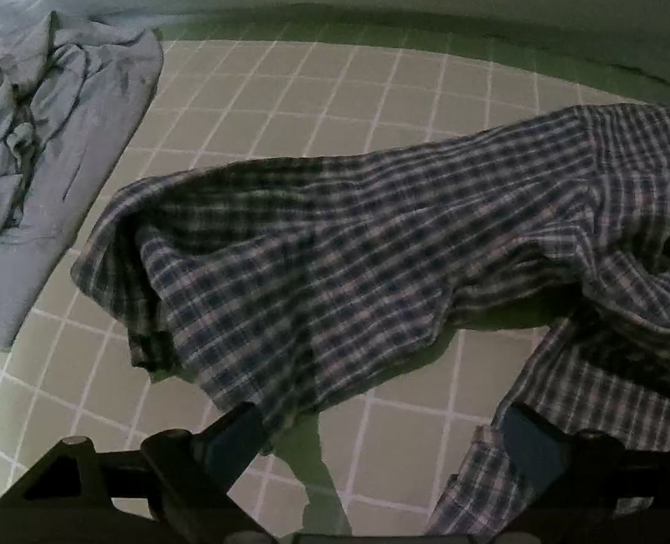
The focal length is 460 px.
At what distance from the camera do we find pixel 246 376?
0.583 feet

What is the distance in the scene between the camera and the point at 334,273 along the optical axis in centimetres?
21.0

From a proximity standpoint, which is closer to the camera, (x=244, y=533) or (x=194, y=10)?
(x=244, y=533)

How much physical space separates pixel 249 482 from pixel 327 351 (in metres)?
0.074

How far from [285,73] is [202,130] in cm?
8.8

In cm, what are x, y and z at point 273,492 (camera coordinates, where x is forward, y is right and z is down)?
(19.3, -3.1, 10.3)

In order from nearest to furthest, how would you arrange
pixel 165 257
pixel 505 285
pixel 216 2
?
pixel 165 257
pixel 505 285
pixel 216 2

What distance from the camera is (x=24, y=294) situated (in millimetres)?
257

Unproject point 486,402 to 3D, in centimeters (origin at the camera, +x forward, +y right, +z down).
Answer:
(20.6, 7.3, 6.4)

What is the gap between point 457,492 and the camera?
17.1 centimetres

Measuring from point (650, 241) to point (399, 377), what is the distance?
0.463 ft

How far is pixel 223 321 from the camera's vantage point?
0.583 feet

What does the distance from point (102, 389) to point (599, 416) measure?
259 mm

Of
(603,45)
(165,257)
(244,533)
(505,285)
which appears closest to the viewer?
(244,533)

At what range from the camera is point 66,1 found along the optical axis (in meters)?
0.385

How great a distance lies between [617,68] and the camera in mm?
331

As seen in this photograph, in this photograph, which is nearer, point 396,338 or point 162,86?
point 396,338

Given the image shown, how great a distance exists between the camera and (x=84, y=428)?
0.700 ft

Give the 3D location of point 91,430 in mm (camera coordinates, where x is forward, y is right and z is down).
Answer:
(213, -136, 85)

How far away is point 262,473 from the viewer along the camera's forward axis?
7.80 inches

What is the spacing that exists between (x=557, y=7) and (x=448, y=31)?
10.4 centimetres

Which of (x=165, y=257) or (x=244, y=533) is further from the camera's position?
(x=165, y=257)

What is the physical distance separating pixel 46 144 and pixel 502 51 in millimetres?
402
